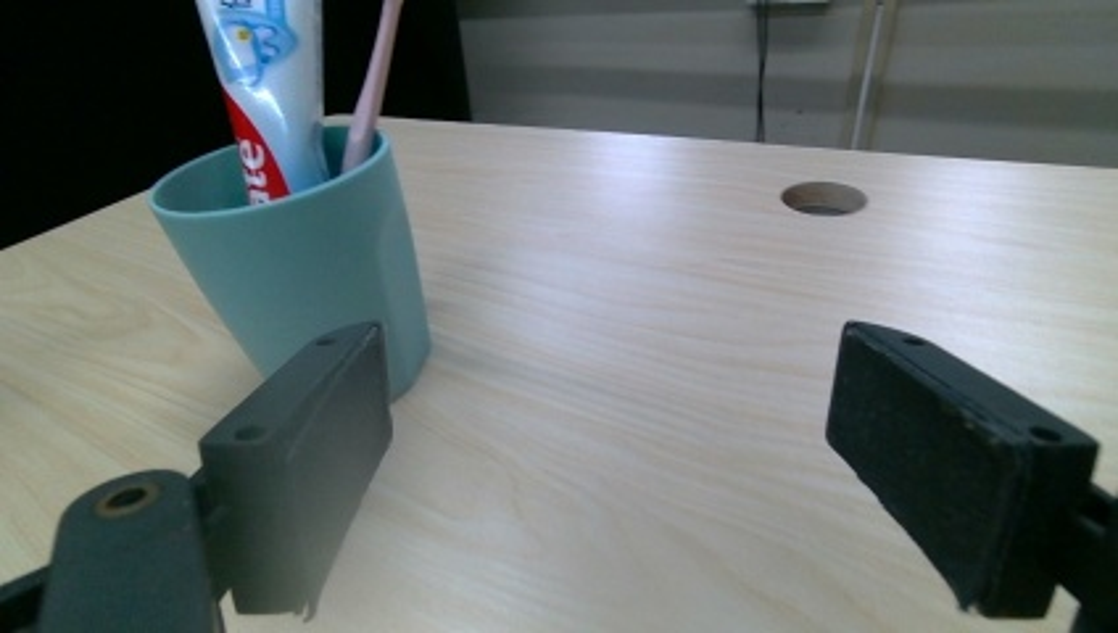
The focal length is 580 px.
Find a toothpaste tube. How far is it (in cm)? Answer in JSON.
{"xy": [264, 38], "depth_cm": 20.4}
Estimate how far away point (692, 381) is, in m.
0.24
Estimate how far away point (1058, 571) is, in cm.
6.6
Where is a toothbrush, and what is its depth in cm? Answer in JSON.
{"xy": [362, 127], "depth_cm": 22.5}
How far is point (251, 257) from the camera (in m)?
0.20
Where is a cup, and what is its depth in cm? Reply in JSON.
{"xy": [301, 259], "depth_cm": 20.3}
